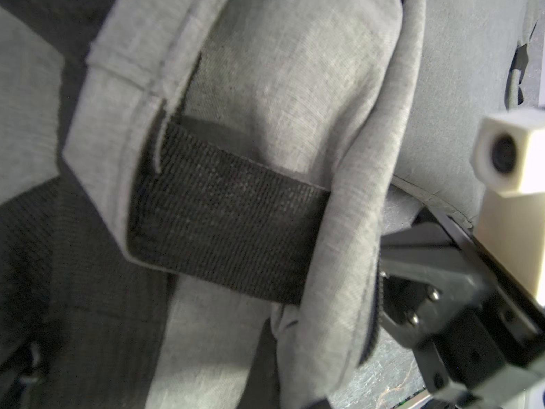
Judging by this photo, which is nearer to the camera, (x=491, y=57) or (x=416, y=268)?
(x=416, y=268)

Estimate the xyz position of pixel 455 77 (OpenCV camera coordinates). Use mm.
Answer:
(222, -145, 277)

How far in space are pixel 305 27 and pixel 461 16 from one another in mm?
340

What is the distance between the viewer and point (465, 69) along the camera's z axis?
284 mm

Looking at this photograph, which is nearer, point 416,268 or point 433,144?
point 416,268

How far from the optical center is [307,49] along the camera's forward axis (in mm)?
72

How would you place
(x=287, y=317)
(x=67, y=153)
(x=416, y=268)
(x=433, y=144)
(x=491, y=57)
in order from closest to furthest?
(x=67, y=153) < (x=287, y=317) < (x=416, y=268) < (x=433, y=144) < (x=491, y=57)

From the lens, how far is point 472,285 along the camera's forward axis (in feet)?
0.362

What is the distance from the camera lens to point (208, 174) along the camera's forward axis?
7.1cm

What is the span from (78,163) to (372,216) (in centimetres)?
8.4

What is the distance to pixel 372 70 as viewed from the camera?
75 mm

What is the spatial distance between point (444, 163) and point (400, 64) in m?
0.257

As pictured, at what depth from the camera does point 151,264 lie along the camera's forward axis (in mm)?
72

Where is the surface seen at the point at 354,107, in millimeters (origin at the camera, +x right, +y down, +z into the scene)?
(27, -30, 75)

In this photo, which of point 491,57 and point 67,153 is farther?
point 491,57

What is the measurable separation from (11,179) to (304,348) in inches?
4.69

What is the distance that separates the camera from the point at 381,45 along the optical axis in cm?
7.5

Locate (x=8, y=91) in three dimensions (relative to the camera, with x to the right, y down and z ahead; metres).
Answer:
(-0.097, -0.039, 0.085)

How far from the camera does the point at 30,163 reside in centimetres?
8.8

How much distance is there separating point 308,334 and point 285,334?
0.036 ft

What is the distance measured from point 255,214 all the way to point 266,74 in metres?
0.042

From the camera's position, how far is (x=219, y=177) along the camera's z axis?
72mm

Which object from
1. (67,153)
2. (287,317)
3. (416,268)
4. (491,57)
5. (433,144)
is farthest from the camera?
(491,57)
